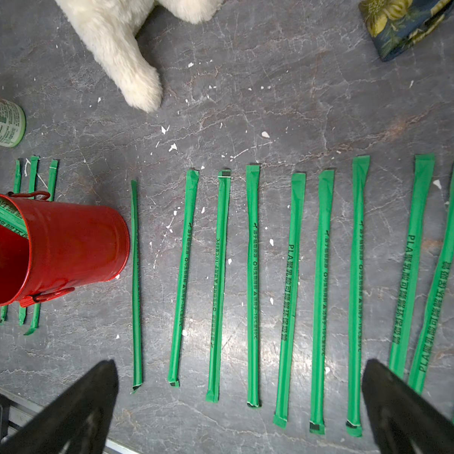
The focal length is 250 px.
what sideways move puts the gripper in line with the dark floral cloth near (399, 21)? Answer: 12.8 cm right, roughly.
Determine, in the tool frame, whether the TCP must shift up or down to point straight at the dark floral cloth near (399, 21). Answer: It's up in the gripper's frame.
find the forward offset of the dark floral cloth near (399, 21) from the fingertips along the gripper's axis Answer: Approximately 19.9 cm.
